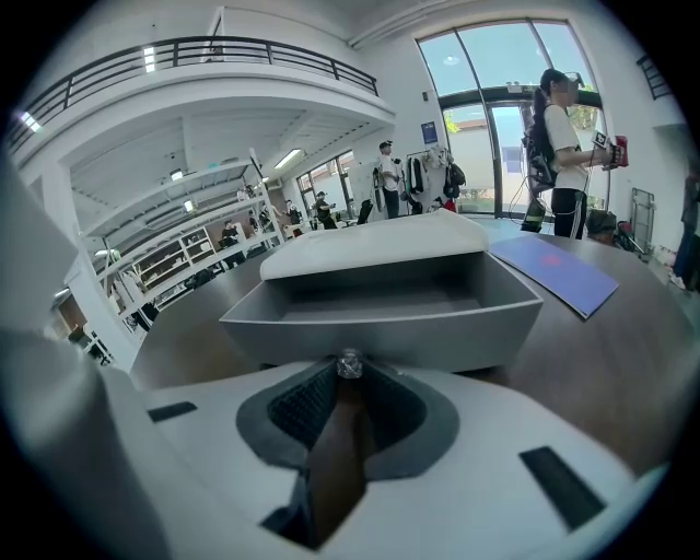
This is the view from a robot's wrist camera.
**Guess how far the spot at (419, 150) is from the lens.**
2.92 m

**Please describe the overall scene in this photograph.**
A gripper with dark-lined jaws is positioned at a small grey drawer unit with a white top, which stands open on a dark, rounded table beside a blue-purple flat item. Behind it is a bright, high-ceilinged room with white shelving, a railed upper level and tall windows. Several people are standing in the background, and clothes hang on a rack near the far wall.

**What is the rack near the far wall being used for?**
Hanging clothes.

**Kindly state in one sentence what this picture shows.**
The picture shows a gripper at the front of an open grey drawer on a dark table, in a large room with people in the background.

